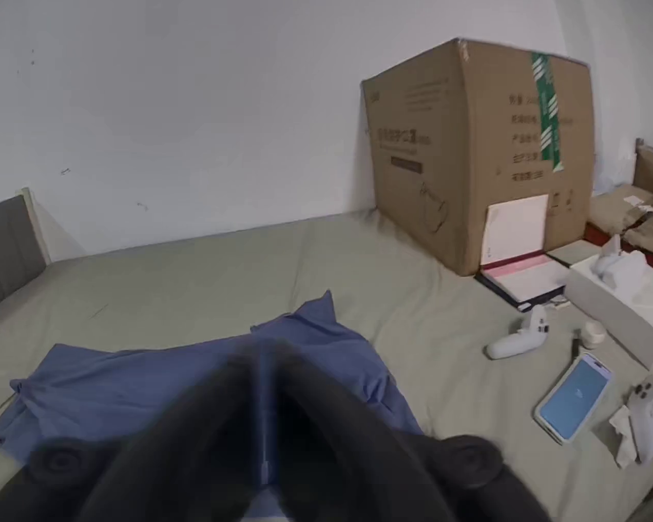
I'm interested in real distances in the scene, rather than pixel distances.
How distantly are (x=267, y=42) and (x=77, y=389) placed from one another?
3.789 feet

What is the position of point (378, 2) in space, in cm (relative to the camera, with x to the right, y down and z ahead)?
(26.8, -97.4, 82.6)

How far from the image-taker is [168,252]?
925 mm

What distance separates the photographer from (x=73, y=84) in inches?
26.93

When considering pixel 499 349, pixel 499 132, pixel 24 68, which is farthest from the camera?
pixel 24 68

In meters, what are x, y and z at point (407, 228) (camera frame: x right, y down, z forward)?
(0.256, -0.094, 0.900)

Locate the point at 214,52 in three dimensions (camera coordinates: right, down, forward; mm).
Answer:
(-369, -745, 799)

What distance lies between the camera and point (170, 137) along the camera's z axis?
89.1 cm

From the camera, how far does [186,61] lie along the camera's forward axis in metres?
0.787

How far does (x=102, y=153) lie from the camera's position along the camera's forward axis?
840mm

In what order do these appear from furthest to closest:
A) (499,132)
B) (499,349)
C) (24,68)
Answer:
(24,68) → (499,132) → (499,349)

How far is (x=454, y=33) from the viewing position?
0.918 metres

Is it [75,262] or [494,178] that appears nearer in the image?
[494,178]

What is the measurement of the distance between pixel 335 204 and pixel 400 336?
0.745m

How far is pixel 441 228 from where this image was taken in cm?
69.5

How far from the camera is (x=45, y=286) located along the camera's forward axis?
703 mm

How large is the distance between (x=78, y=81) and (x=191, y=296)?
1.004m

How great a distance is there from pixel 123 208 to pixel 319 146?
82.5 centimetres

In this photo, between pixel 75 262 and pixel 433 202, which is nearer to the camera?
pixel 433 202

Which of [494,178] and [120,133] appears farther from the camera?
[120,133]

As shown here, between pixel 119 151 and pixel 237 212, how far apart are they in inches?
21.18

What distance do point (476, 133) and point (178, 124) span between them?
953mm

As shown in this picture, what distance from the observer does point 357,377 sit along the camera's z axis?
0.398 metres
